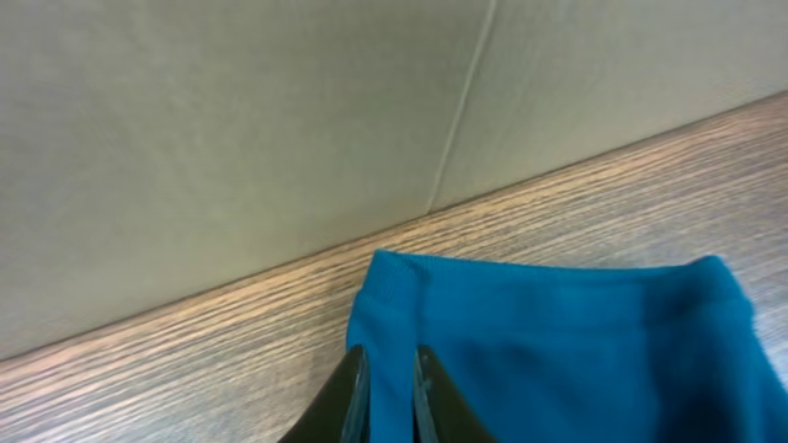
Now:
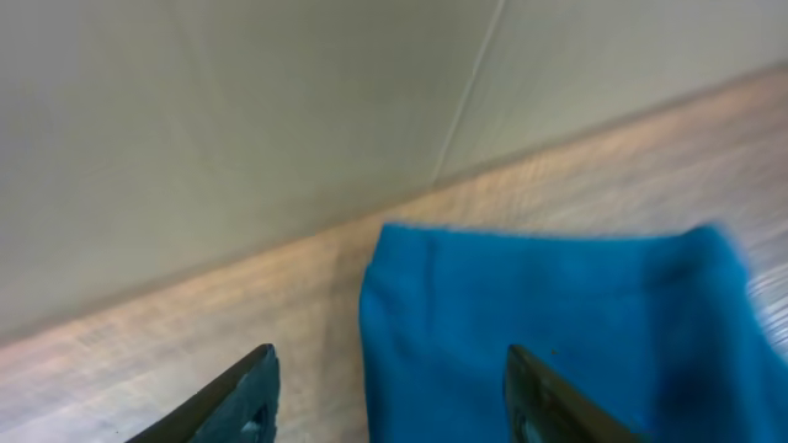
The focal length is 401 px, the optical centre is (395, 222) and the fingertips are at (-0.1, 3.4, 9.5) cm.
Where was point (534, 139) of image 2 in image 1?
[534, 164]
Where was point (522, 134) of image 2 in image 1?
[520, 160]
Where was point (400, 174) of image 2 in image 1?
[392, 201]
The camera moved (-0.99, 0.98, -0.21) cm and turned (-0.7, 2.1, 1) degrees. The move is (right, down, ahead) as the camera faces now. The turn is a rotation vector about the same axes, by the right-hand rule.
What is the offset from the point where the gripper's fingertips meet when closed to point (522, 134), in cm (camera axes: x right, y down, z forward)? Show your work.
In image 1: (520, 160)
Lens distortion: small
Corrected for the turn = (520, 160) rotated by (0.7, -2.1, -1) degrees = (503, 154)
Shift in y = 154 - 134 = 20 px
Pixels from centre = 154 - 222 = -68 px
Depth = (focal length * move down - pixels from centre * move ahead) / shift = (401 * 0.98 - (-68) * (-0.21)) / 20 = (392.98 - 14.28) / 20 = 378.7 / 20 = 18.9 cm
Right of the camera = (x - centre x) * depth / focal length = (522 - 395) * 18.9 / 401 = 6.0 cm
Down from the camera = (y - centre y) * depth / focal length = (134 - 222) * 18.9 / 401 = -4.1 cm
Offset = (right, down, depth) - fingertips = (6.0, -4.1, 18.9) - (-0.1, 3.4, 9.5) = (6.1, -7.5, 9.4) cm
Between the fingers? no
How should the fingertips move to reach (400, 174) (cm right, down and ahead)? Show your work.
In image 1: (392, 201)
Lens distortion: small
Corrected for the turn = (392, 201) rotated by (0.7, -2.1, -1) degrees = (377, 196)
Shift in x = 377 - 400 = -23 px
Pixels from centre = 377 - 395 = -18 px
Depth = (focal length * move right - pixels from centre * move ahead) / shift = (401 * (-0.99) - (-18) * (-0.21)) / (-23) = (-396.99 - 3.78) / (-23) = -400.77 / (-23) = 17.4 cm
Right of the camera = (x - centre x) * depth / focal length = (400 - 395) * 17.4 / 401 = 0.2 cm
Down from the camera = (y - centre y) * depth / focal length = (174 - 222) * 17.4 / 401 = -2.1 cm
Offset = (right, down, depth) - fingertips = (0.2, -2.1, 17.4) - (-0.1, 3.4, 9.5) = (0.3, -5.5, 7.9) cm
Between the fingers? no
